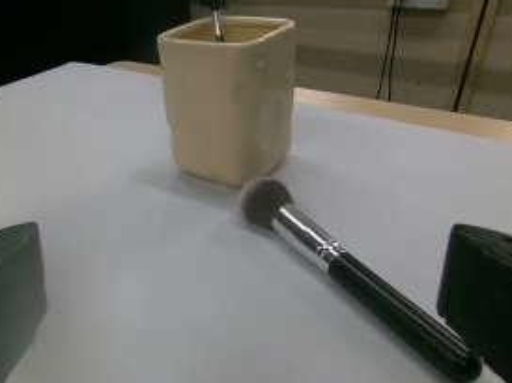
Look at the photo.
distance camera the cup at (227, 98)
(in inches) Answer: ~10.6 inches
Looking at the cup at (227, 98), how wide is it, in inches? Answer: ~3.8 inches
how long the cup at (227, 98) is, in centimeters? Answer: ~13.7 centimeters
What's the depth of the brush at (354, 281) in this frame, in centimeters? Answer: ~21.0 centimeters
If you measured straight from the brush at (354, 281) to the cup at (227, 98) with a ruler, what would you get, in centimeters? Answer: ~14.0 centimeters
